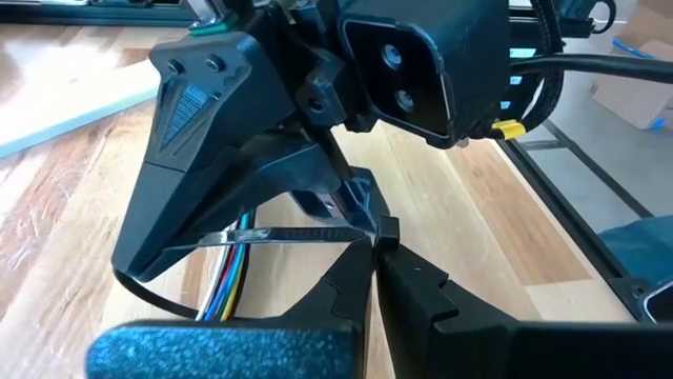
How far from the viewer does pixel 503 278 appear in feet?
0.65

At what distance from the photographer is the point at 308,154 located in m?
0.13

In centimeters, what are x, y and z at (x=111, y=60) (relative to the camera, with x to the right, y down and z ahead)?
(-23.0, -13.3, 34.2)

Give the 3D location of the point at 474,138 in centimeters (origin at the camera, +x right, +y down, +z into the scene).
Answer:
(4.9, -2.0, 12.3)

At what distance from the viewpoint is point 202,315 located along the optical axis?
16.5 cm

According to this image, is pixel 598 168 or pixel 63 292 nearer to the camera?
pixel 63 292

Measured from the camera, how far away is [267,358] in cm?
3.5

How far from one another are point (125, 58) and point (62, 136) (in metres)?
0.13

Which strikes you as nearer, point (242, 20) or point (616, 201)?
point (242, 20)

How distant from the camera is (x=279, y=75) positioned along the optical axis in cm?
10.8

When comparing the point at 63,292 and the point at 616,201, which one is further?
the point at 616,201

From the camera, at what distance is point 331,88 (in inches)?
4.57

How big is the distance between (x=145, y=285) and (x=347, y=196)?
0.12 m

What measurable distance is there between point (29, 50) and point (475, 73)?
444mm

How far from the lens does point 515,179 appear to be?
26.1 cm

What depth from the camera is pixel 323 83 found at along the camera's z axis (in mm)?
115

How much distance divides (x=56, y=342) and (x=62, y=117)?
0.605 ft

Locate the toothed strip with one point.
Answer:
[285,237]
